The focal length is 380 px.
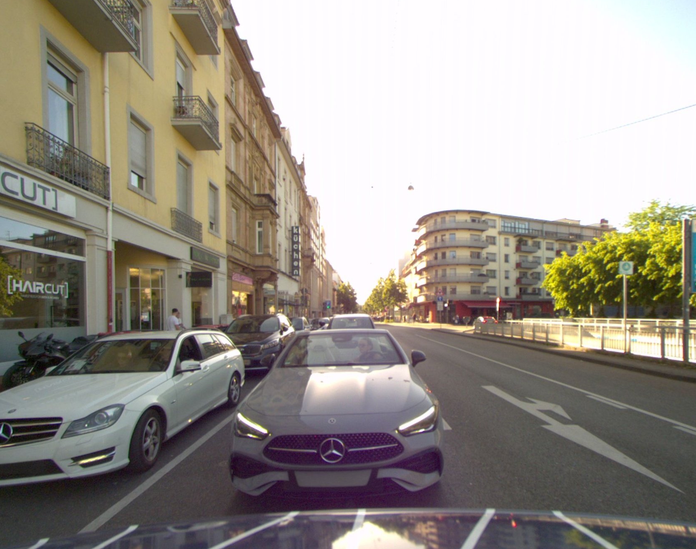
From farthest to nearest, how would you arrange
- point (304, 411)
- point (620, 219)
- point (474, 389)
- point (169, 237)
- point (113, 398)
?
point (620, 219) → point (169, 237) → point (474, 389) → point (113, 398) → point (304, 411)

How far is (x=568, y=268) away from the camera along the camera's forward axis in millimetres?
33062

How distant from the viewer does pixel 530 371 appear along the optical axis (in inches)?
410

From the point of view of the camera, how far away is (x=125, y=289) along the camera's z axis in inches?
541

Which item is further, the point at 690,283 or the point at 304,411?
the point at 690,283

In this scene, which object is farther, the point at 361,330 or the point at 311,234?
the point at 311,234

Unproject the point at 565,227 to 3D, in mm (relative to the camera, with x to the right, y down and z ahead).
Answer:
(40485, -8515, 70619)

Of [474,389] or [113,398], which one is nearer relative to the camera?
[113,398]

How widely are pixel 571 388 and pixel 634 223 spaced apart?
45000 mm

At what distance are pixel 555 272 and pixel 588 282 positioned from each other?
11.3 ft

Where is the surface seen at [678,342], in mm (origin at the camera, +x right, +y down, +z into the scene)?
(9022, 1875, 9881)

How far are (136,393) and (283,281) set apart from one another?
1156 inches

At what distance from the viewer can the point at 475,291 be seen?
59.7 meters

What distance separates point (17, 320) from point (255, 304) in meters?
13.2

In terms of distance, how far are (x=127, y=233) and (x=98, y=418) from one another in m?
9.17

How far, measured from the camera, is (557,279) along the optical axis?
107 ft

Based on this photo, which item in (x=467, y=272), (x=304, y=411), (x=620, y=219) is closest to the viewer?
(x=304, y=411)

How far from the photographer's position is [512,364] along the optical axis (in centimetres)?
1189

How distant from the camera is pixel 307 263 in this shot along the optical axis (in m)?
46.6

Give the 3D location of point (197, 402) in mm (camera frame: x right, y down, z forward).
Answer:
(-2051, 1759, 5097)

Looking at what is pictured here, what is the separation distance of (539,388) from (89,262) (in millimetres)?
11218

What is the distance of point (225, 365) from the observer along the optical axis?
6.47 meters

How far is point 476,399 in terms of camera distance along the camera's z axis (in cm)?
697
